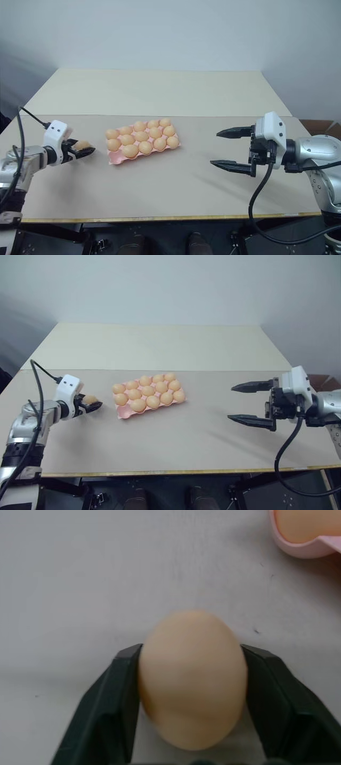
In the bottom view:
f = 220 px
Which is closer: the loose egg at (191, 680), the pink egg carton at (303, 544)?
loose egg
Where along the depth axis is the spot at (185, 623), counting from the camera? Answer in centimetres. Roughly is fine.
8
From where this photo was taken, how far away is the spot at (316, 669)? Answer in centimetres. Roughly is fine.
9
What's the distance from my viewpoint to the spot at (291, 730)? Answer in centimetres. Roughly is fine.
6
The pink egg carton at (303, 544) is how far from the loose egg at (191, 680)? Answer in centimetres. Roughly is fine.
8
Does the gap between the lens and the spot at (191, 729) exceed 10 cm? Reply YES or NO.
NO
